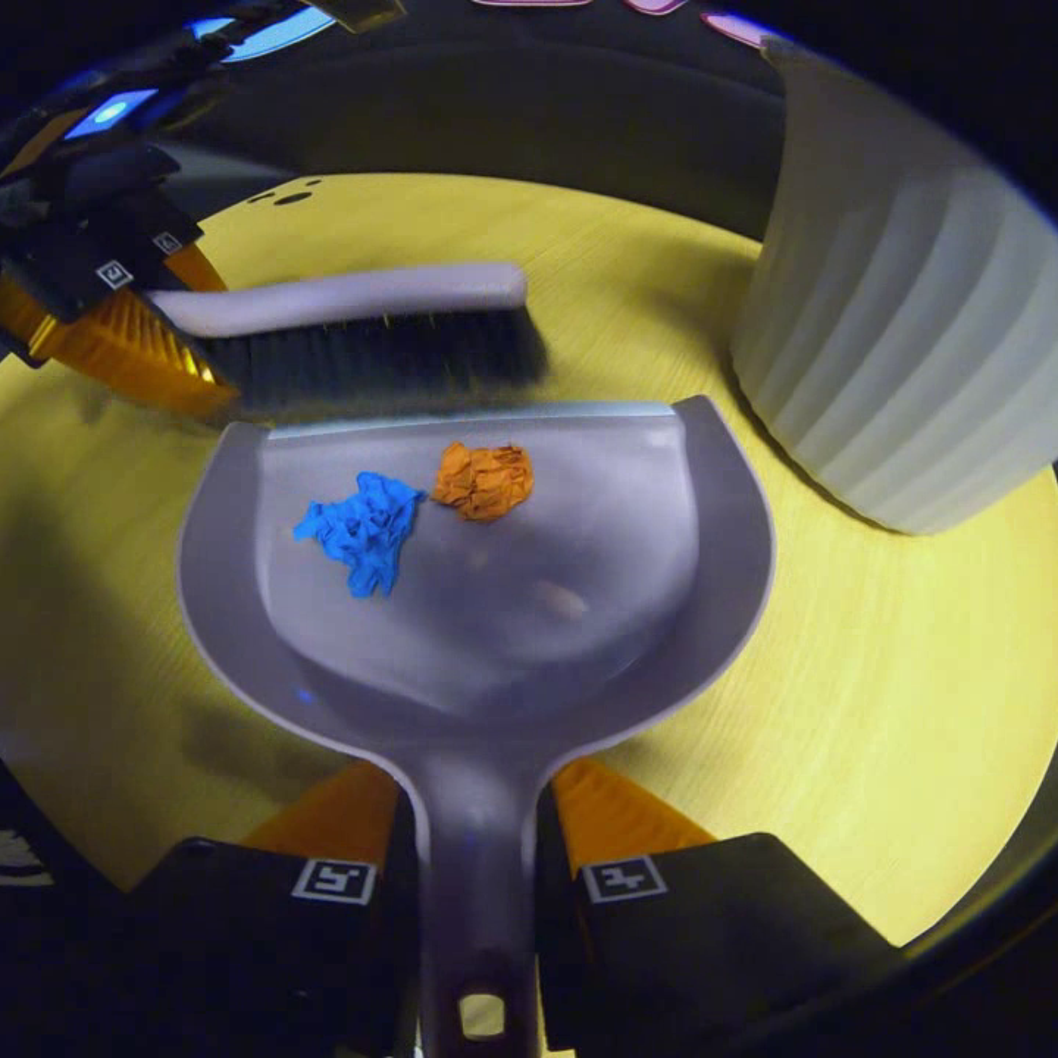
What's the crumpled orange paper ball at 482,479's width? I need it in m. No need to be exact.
0.04 meters
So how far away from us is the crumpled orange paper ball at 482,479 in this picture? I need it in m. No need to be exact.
0.17 meters
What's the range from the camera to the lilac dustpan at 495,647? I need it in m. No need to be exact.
0.15 meters
